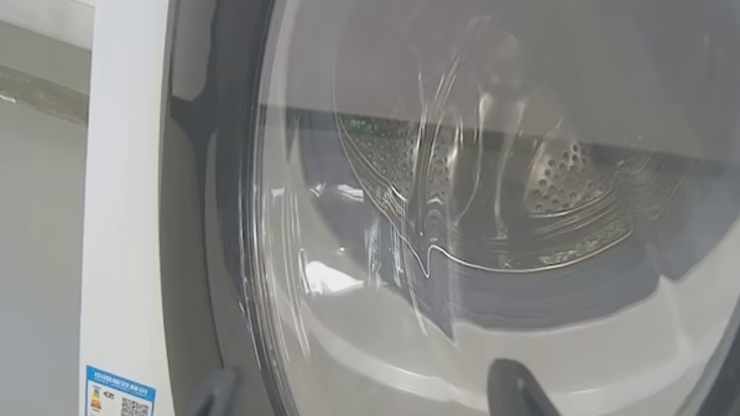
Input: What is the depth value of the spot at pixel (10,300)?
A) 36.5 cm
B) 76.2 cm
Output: B) 76.2 cm
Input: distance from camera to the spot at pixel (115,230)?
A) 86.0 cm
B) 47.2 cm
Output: B) 47.2 cm
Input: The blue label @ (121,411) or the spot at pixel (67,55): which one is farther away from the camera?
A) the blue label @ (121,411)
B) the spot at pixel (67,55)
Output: B) the spot at pixel (67,55)
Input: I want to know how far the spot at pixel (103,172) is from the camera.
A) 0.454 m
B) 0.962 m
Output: A) 0.454 m
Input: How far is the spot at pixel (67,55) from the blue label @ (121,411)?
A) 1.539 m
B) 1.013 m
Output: B) 1.013 m
